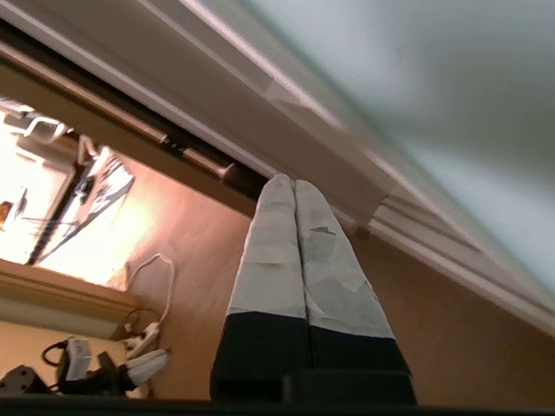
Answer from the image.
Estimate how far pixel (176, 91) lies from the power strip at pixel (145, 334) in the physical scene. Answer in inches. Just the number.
53.1
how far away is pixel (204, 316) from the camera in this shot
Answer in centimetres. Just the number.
145.3
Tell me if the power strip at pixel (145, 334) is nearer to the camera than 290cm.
Yes.
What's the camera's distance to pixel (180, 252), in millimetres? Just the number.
1816
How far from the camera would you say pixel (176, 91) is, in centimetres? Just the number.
67.1
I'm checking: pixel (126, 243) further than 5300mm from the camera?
No.
